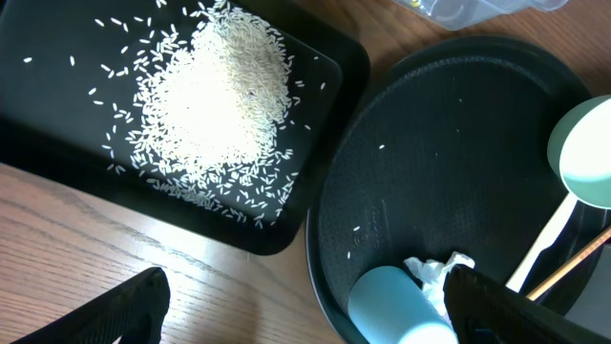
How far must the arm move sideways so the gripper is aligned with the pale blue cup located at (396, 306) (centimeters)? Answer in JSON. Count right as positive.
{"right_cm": 7.3}

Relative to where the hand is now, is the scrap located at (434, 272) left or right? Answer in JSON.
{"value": "right"}

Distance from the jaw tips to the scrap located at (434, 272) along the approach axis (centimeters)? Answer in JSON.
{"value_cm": 16.6}

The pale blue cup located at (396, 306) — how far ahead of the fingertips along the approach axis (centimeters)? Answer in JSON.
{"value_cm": 10.7}

